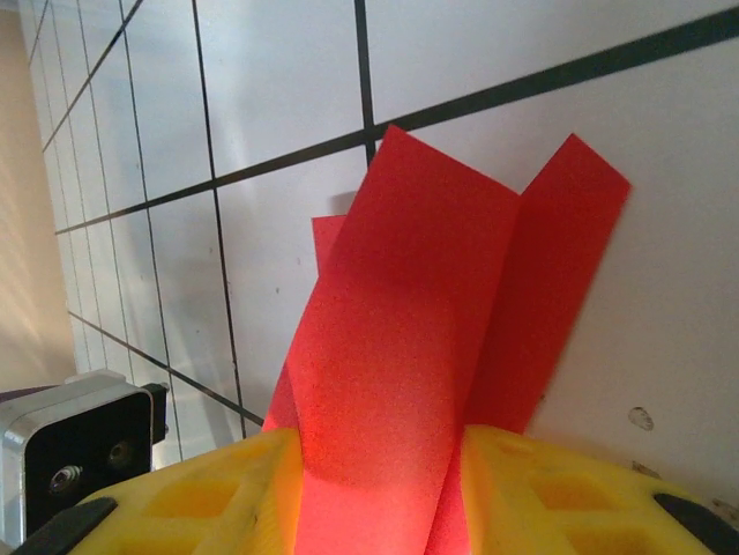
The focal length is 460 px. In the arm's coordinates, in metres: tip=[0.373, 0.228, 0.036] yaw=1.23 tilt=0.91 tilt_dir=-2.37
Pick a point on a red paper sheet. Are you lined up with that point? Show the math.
Red paper sheet: at (381, 364)
Where the gripper would land, going straight down: (381, 449)
Error right in the image ~ 0.000 m
Error up in the image ~ 0.017 m
Image right, in the arm's axes = (cos(yaw), sin(yaw)) = (cos(1.23), sin(1.23)) = (0.334, 0.942)
Image up, in the arm's axes = (-sin(yaw), cos(yaw)) = (-0.942, 0.334)
Move = error right * image right + error up * image up = 0.000 * (0.334, 0.942) + 0.017 * (-0.942, 0.334) = (-0.016, 0.006) m
Target = tip + move = (0.373, 0.228) + (-0.016, 0.006) = (0.357, 0.234) m
Length of the move = sqrt((-0.016)**2 + 0.006**2) = 0.017 m
Lined up (within 0.02 m)? 0.017 < 0.02, so yes
